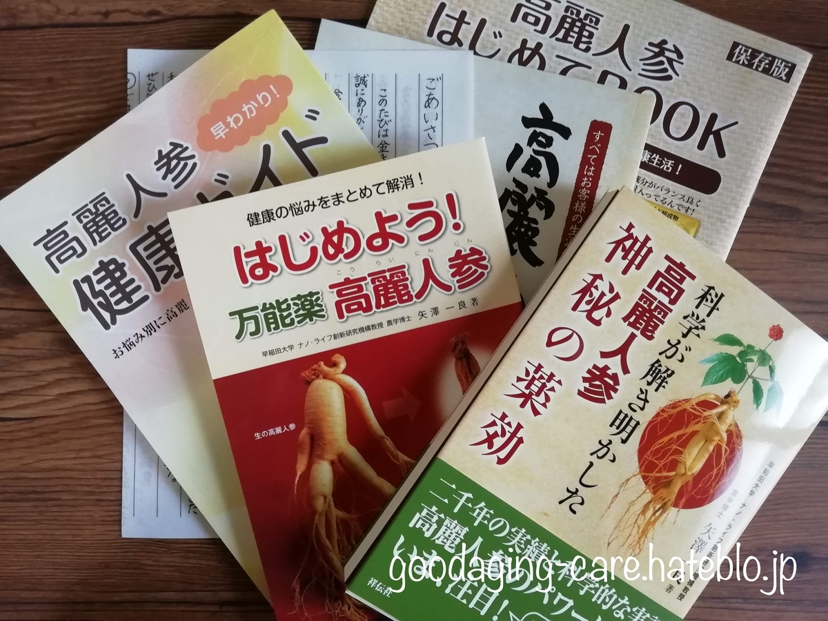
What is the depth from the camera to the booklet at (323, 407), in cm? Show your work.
Opposite edges: (268, 189), (371, 618)
True span across the line of sight ≈ 18.2 cm
Apparent span = √((371 - 268)² + (618 - 189)²) = 441 px
Focal length ≈ 620 px
Distance = focal length · true span / apparent span = 620 · 18.2 / 441 = 25.6 cm
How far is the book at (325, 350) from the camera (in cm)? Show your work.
Opposite edges: (267, 189), (370, 618)
True span across the line of sight ≈ 18.2 cm
Apparent span = √((370 - 267)² + (618 - 189)²) = 441 px
Distance = focal length · true span / apparent span = 620 · 18.2 / 441 = 25.6 cm
